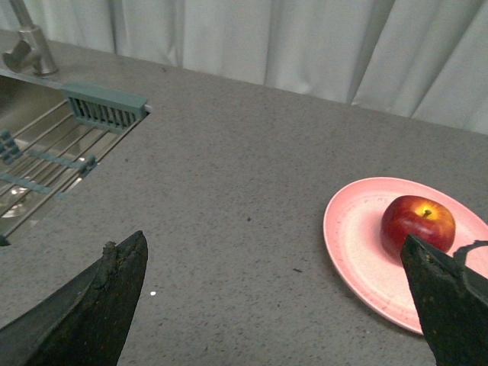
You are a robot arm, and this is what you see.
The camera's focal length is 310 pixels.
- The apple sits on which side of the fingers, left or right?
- Confirmed: right.
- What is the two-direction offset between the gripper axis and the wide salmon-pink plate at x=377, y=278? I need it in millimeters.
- It's 147mm to the right and 205mm down in the gripper's frame.
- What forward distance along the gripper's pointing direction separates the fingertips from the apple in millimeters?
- 201mm ahead.
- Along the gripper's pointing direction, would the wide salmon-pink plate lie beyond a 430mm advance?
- No.
